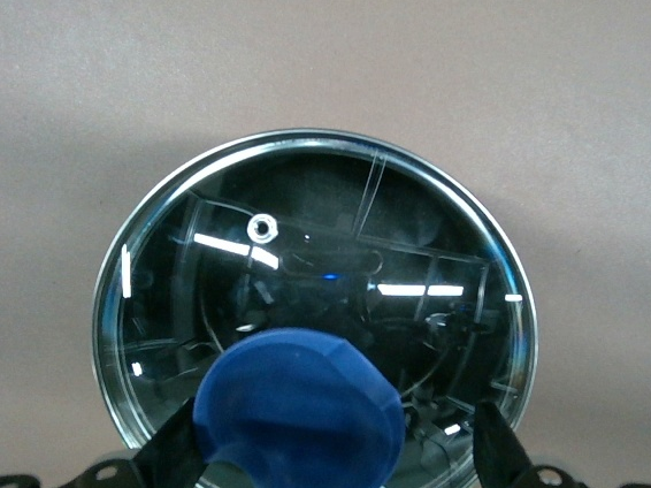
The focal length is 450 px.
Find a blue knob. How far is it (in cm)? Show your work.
Pixel: (299, 420)
Endpoints: (251, 479), (359, 352)
Apparent size = √((359 − 251)² + (479 − 352)²) = 167 px
Real size ≈ 4.9 cm
Depth = focal length × real size / apparent size = 450 × 4.9 / 167 = 13.2 cm
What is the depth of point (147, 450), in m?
0.116
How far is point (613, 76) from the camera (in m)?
0.233
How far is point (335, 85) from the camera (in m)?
0.233
